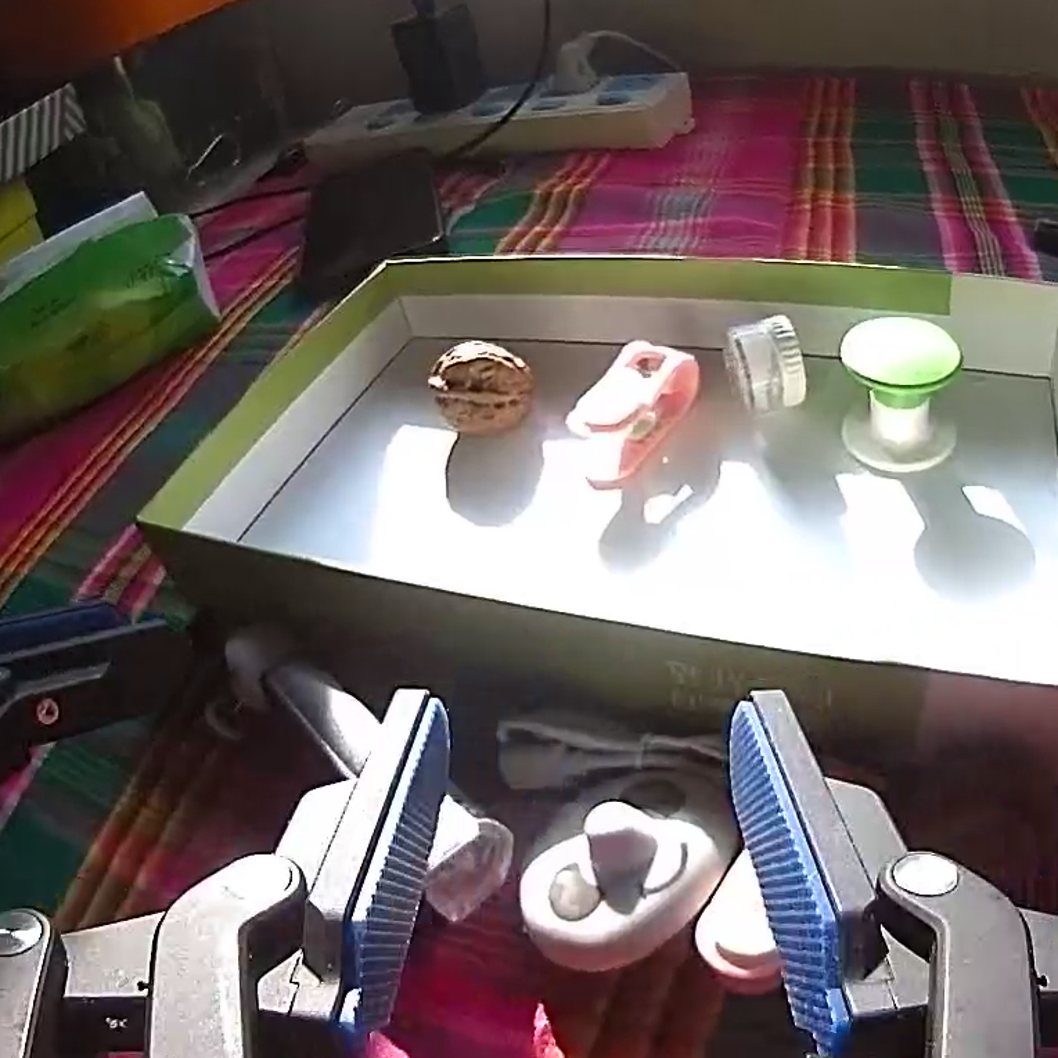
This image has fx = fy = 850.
Q1. Reading this image like a line of Arabic text, which would you reach first, the walnut or the green suction-cup mushroom?
A1. the green suction-cup mushroom

Q2. Would the power strip have to shift right in the image to move horizontally toward the green suction-cup mushroom?
A2. yes

Q3. Suppose we store range-from-camera for the green suction-cup mushroom and the power strip. Which gets the minimum of the two ranges, the power strip or the green suction-cup mushroom?
A3. the green suction-cup mushroom

Q4. Using a depth slice that isolates whichever of the green suction-cup mushroom and the power strip is nearer, would the slice contain the power strip?
A4. no

